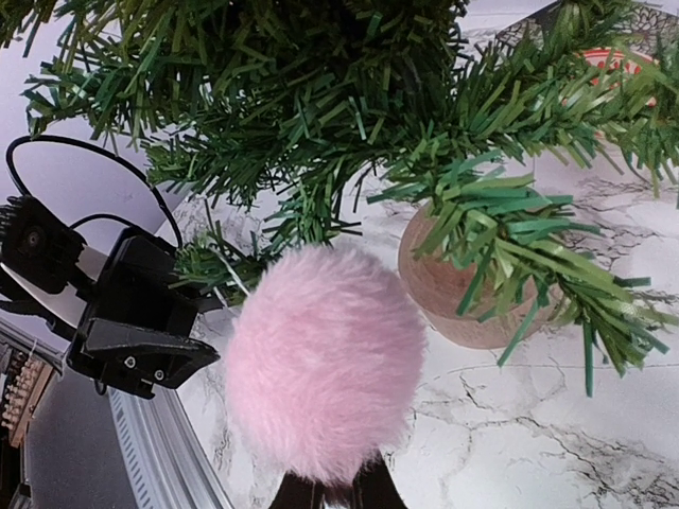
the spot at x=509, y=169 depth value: 292 mm.
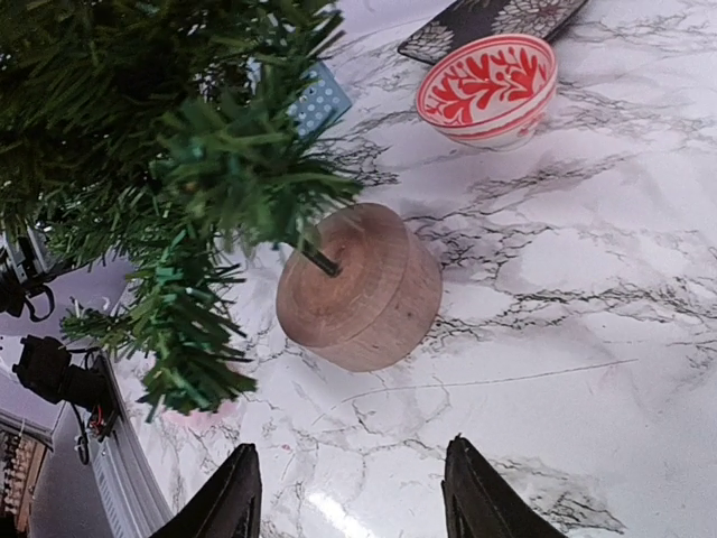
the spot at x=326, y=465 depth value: 236 mm.
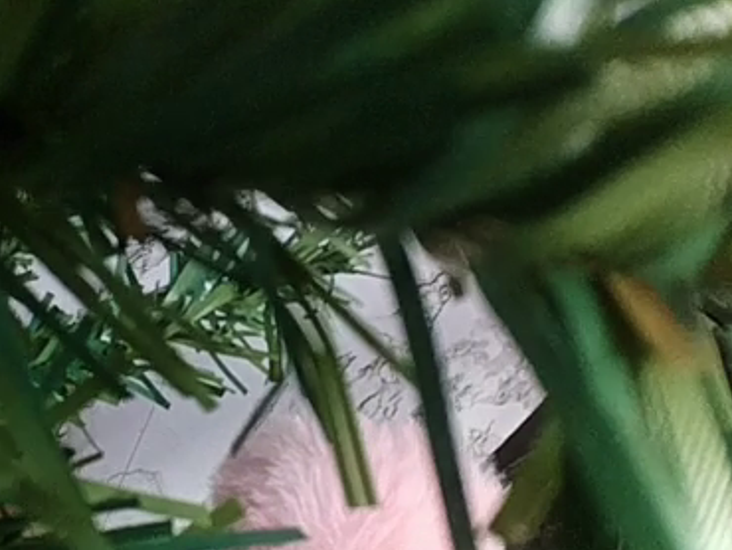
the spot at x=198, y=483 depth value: 279 mm.
